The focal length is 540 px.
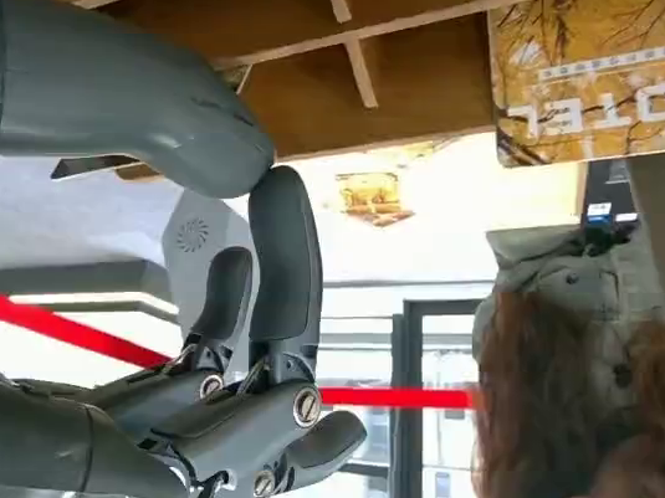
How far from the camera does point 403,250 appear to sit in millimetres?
3076

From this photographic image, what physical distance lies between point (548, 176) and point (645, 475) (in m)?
0.395

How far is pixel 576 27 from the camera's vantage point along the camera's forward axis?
139 millimetres

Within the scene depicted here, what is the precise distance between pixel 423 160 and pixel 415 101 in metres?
0.302

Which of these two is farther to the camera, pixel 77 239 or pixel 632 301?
pixel 77 239

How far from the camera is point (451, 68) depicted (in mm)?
155

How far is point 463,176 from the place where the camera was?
479 millimetres

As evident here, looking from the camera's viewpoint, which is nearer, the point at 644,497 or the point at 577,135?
the point at 577,135

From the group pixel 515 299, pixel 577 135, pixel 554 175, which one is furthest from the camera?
pixel 515 299

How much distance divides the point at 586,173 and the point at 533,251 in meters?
0.406

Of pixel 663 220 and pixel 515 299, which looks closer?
pixel 663 220

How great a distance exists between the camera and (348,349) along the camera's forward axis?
3.956 meters

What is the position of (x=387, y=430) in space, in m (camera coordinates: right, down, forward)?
(0.351, 1.204, 3.616)

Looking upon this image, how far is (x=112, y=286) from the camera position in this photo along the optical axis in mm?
3384

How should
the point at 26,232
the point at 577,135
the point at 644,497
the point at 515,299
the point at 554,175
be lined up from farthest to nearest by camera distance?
the point at 26,232, the point at 515,299, the point at 644,497, the point at 554,175, the point at 577,135

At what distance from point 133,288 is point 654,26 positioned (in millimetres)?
3511

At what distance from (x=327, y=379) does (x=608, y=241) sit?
3.341 meters

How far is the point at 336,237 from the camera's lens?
2896 millimetres

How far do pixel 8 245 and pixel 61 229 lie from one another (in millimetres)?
608

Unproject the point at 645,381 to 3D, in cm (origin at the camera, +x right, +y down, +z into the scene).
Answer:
(37.0, 16.0, 68.8)

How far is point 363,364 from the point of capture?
3.897 m

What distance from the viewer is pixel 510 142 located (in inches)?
5.63

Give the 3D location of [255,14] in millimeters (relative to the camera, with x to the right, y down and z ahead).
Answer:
(-22, -65, 148)
